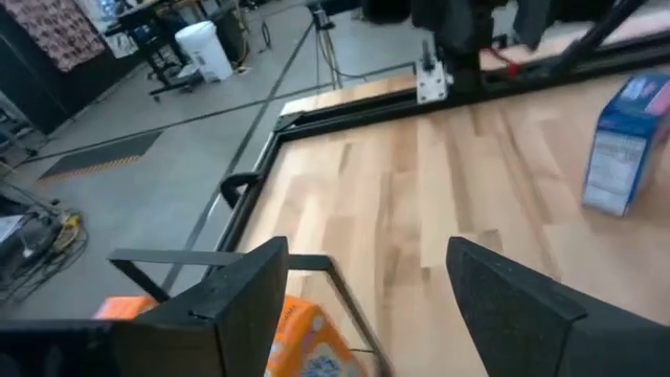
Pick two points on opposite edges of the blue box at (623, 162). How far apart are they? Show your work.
Physical size ≈ 13.7 cm
Edges: (609, 213), (648, 74)
Size in the image = √((648 − 609)² + (213 − 74)²) = 144 px
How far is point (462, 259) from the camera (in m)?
0.095
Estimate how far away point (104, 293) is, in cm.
187.7
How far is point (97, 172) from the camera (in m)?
3.170
